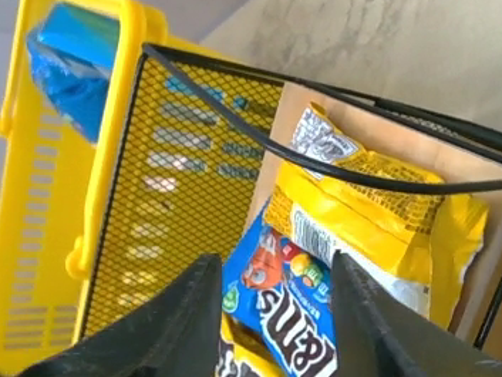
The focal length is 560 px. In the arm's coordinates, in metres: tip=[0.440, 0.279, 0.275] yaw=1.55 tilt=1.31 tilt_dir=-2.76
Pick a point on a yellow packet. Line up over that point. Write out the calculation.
Yellow packet: pixel (417, 242)
Going straight down, the gripper lands at: (456, 277)
Offset right in the picture ~ -0.005 m
Offset up in the picture ~ 0.012 m
Picture right, in the arm's axes = (cos(yaw), sin(yaw)) = (cos(1.55), sin(1.55)) = (0.021, 1.000)
Picture up, in the arm's axes = (-sin(yaw), cos(yaw)) = (-1.000, 0.021)
Move = offset right * picture right + offset up * picture up = -0.005 * (0.021, 1.000) + 0.012 * (-1.000, 0.021) = (-0.012, -0.005) m
New position = tip + move = (0.440, 0.279) + (-0.012, -0.005) = (0.428, 0.274) m
Distance to move = sqrt((-0.012)**2 + (-0.005)**2) = 0.013 m
Lined up before the move (within 0.02 m)? 0.013 < 0.02, so yes
